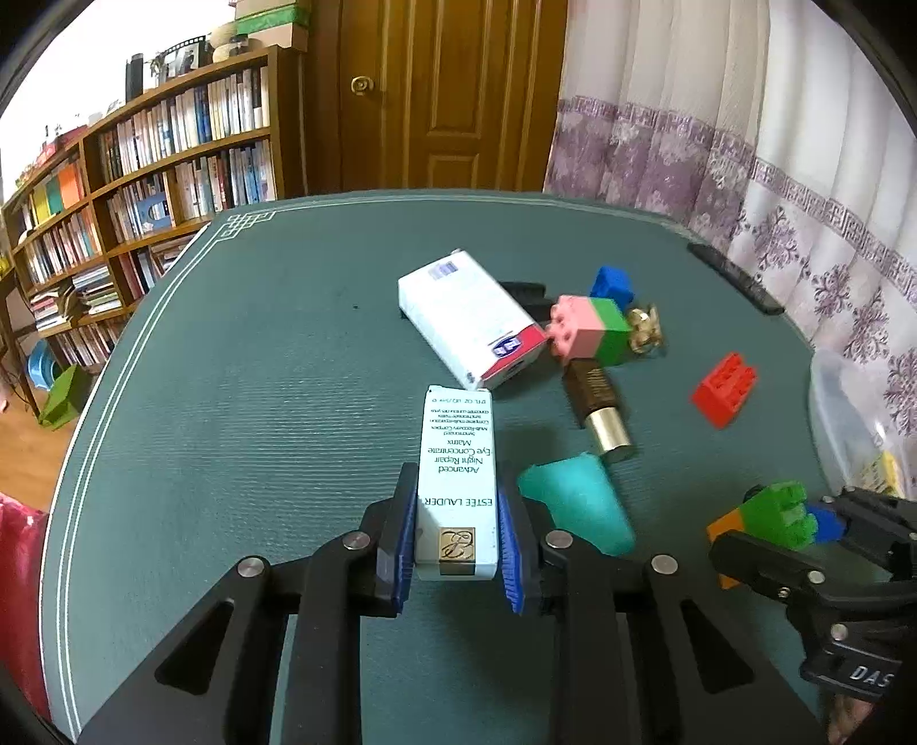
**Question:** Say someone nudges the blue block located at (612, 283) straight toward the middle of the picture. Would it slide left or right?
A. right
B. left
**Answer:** B

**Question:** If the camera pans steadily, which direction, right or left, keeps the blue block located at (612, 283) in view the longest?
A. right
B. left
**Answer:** A

